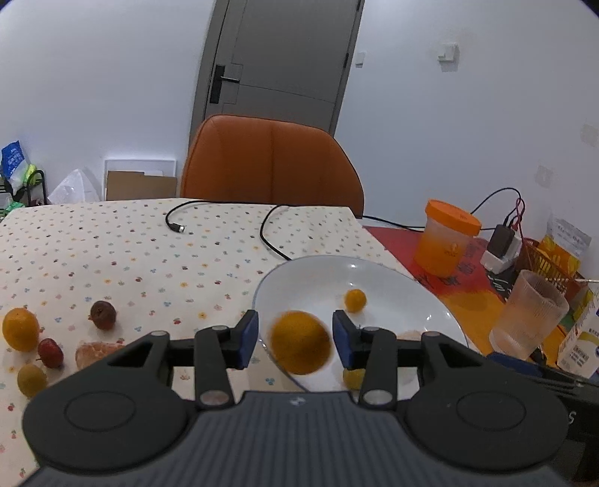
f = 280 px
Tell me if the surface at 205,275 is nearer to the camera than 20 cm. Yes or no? no
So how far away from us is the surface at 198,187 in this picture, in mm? The depth is 500 mm.
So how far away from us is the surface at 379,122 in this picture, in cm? 126.5 cm or so.
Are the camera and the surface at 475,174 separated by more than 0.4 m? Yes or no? yes
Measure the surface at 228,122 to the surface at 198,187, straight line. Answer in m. Straight line: 0.179 m.
